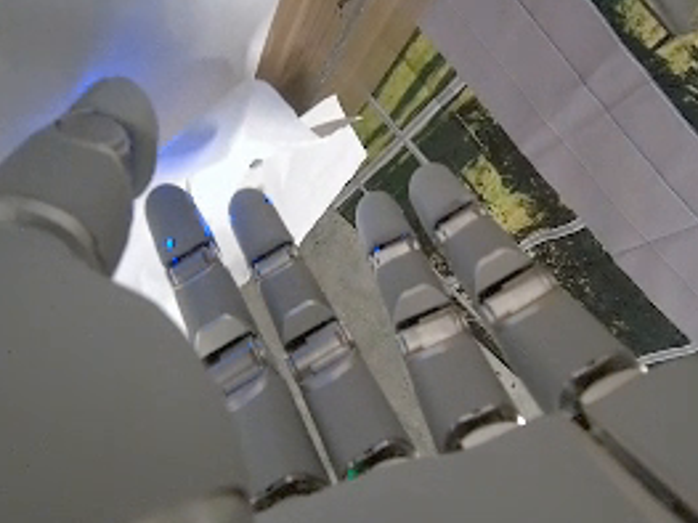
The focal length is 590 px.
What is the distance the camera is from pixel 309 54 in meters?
0.317

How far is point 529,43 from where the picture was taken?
59.7 cm

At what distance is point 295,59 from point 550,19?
35.9cm

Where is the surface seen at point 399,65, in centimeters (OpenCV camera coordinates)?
(5.5, -20.7, 70.8)

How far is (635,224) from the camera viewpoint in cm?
65.3

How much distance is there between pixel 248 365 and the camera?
0.119 metres

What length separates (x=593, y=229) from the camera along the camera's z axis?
0.691m

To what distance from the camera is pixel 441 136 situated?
737 millimetres

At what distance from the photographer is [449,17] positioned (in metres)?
0.631

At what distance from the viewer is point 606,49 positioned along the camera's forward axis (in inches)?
21.89

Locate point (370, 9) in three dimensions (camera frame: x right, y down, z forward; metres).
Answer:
(0.011, -0.139, 0.371)

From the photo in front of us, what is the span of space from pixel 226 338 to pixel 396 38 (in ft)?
1.672

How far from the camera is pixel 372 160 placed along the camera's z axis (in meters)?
0.837

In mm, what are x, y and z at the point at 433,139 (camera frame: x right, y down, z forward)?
(101, -135, 747)
